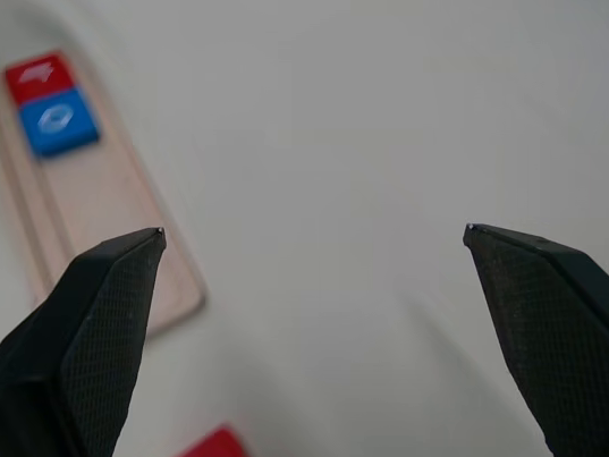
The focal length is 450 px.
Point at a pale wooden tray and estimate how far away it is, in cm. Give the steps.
Location: (75, 200)
Endpoints: (15, 233), (142, 168)
Apparent span = √((142 - 15)² + (233 - 168)²) = 143 px
True span ≈ 6.2 cm
Depth = focal length · true span / apparent span = 450 · 6.2 / 143 = 19.5 cm
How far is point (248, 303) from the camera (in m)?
0.183
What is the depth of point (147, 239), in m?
0.094
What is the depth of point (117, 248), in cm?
8.2
